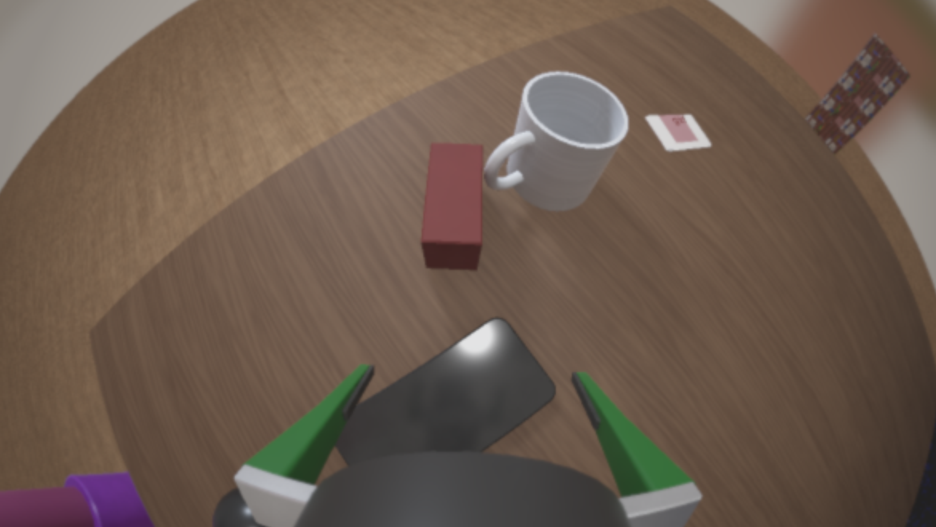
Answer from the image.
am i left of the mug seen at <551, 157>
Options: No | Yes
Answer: Yes
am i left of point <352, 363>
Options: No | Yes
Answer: No
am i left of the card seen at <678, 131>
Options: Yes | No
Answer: Yes
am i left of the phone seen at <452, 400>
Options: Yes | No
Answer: No
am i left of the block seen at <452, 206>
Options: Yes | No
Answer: No
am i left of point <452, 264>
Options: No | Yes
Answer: No
